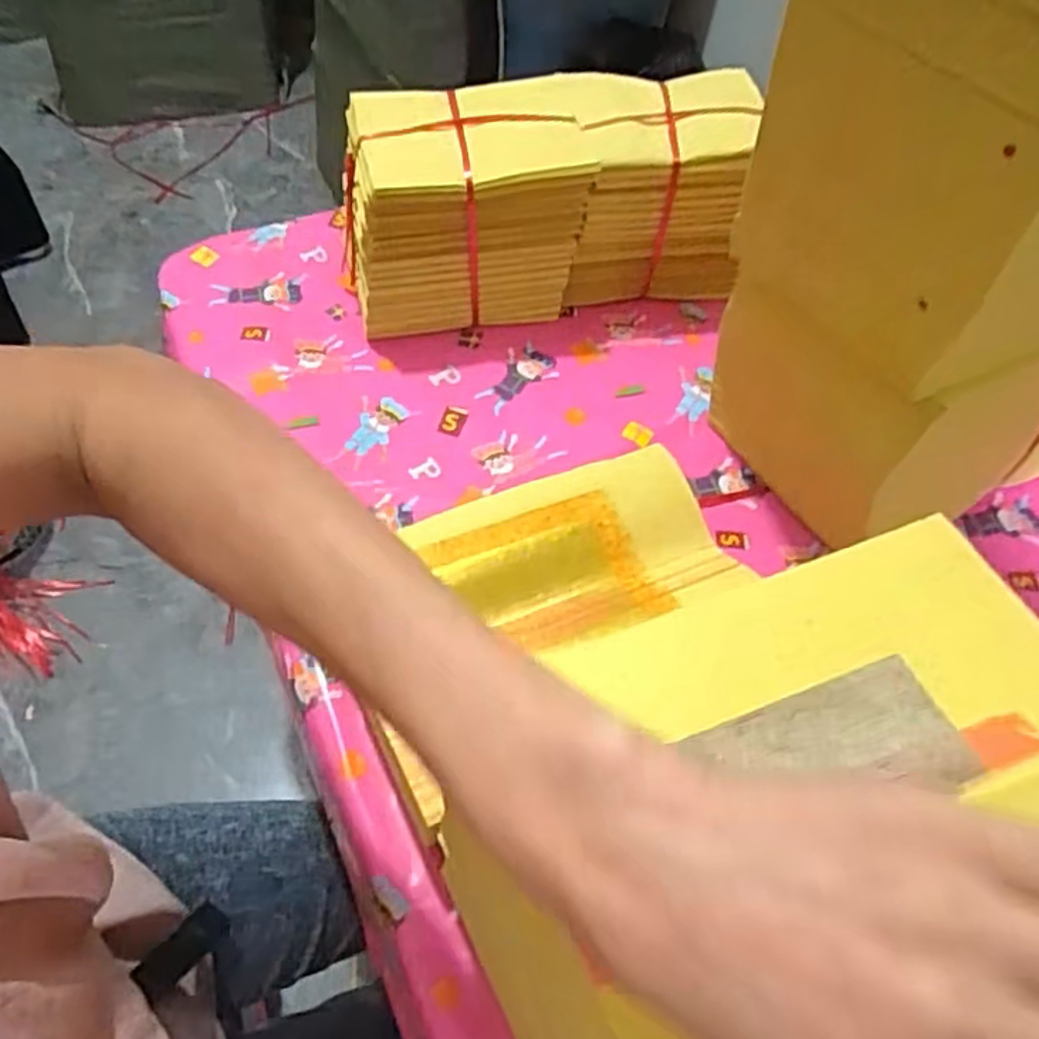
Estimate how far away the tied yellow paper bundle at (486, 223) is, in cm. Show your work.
Endpoints: (471, 87), (471, 328)
True span ≈ 19.0 cm
Span in the image = 328 − 87 = 241 px
Focal length ≈ 820 px
Distance from the camera = focal length × true span / span in the image = 820 × 19.0 / 241 = 64.6 cm
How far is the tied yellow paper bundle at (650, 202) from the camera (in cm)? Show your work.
Endpoints: (679, 77), (677, 300)
True span ≈ 18.2 cm
Span in the image = √((679 − 677)² + (300 − 77)²) = 223 px
Distance from the camera = focal length × true span / span in the image = 820 × 18.2 / 223 = 66.9 cm
